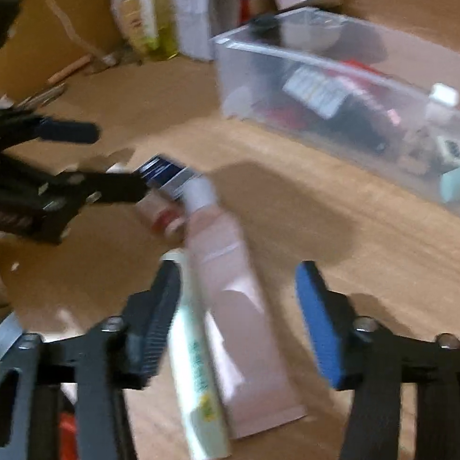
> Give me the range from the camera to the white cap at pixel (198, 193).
~17.5 cm.
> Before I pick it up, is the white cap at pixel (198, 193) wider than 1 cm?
Yes.
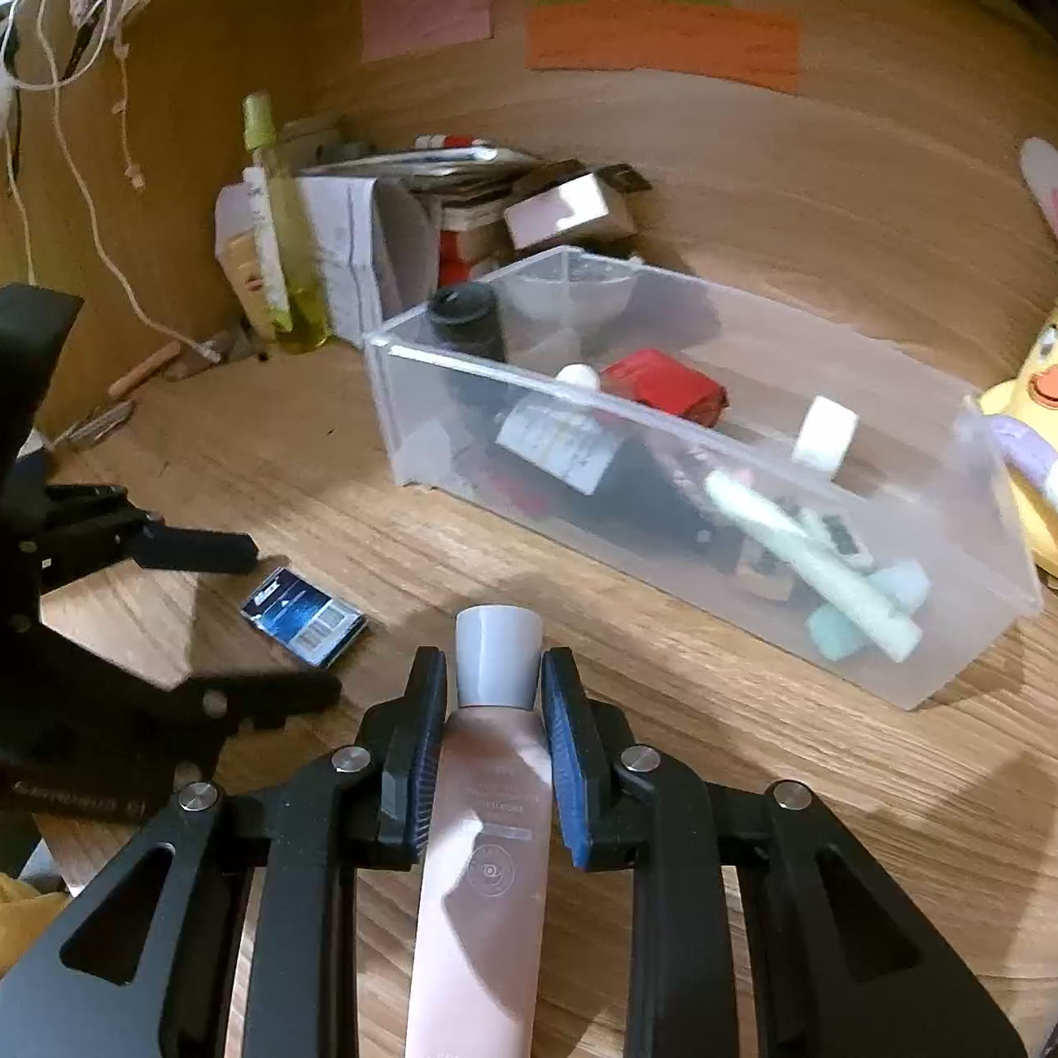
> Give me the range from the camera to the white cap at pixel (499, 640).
~11.7 cm.
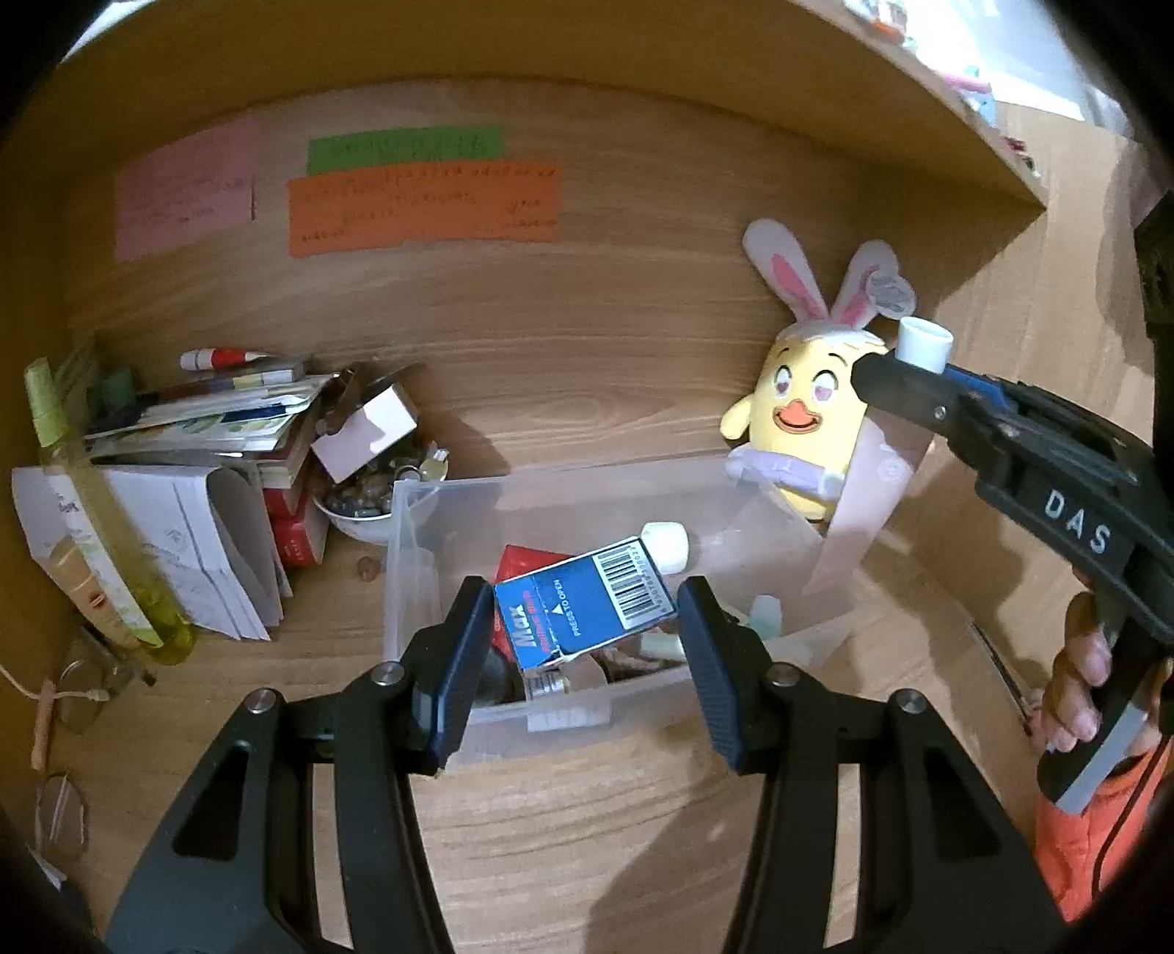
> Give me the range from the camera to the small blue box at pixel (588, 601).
~12.3 cm.
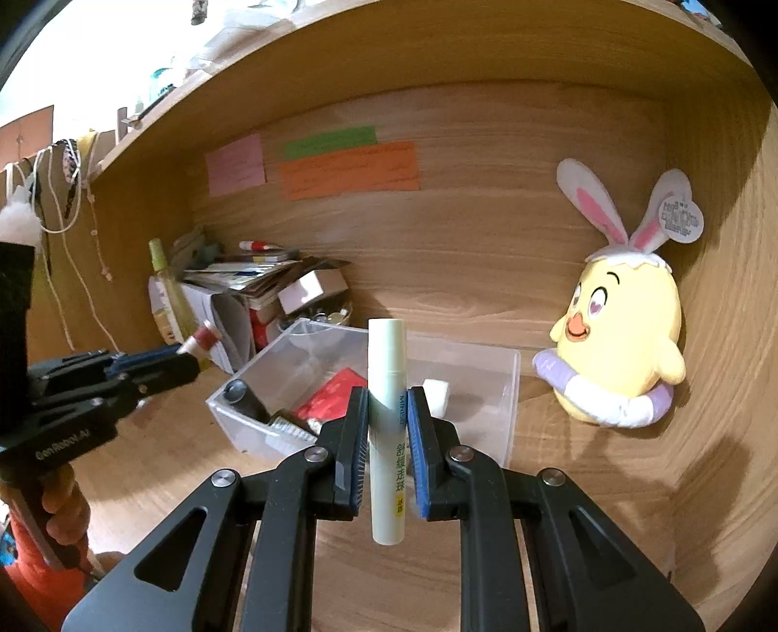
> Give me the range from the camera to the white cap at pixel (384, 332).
~11.8 cm.
